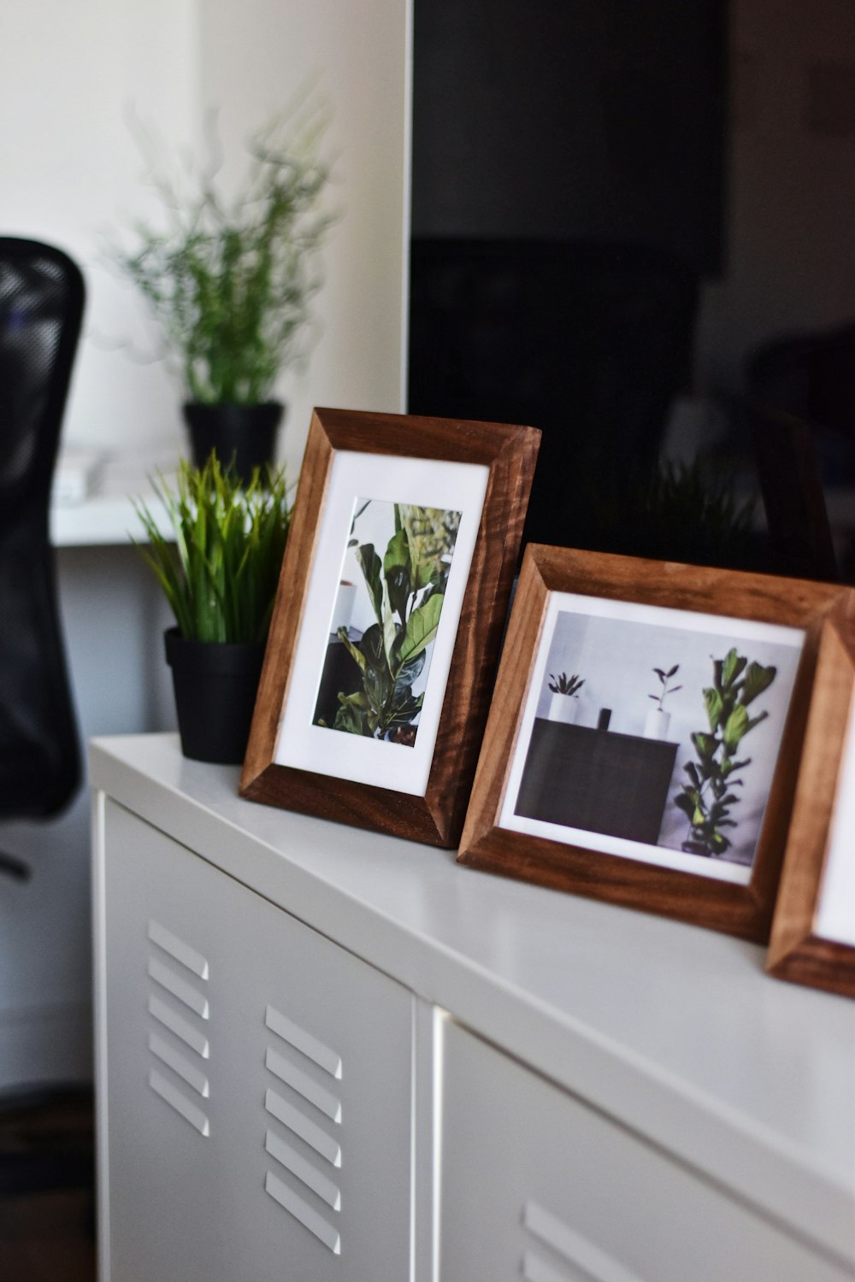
Input: Depth reading at the black plant pot at pixel <215, 695>?
A. 0.7 metres
B. 1.5 metres
Output: B
Input: The photo of fiddle leaf fig at pixel <389, 620> is how far from the camera?
A. 0.4 metres
B. 0.8 metres
C. 1.3 metres
Output: C
Input: I'd like the distance from the camera to the dark wood grain frame at pixel <470, 625>.
A. 1.3 metres
B. 2.0 metres
Output: A
Input: Give me the depth of point <451, 33>.
A. 3.2 metres
B. 0.3 metres
C. 1.5 metres
D. 0.7 metres
Output: C
Input: Quick one: depth of point <492, 966>?
A. 2.1 metres
B. 1.1 metres
Output: B
Input: Give me the range from the camera to the potted grass plant at pixel <238, 282>.
A. 1.1 metres
B. 0.6 metres
C. 2.0 metres
D. 0.3 metres
Output: C
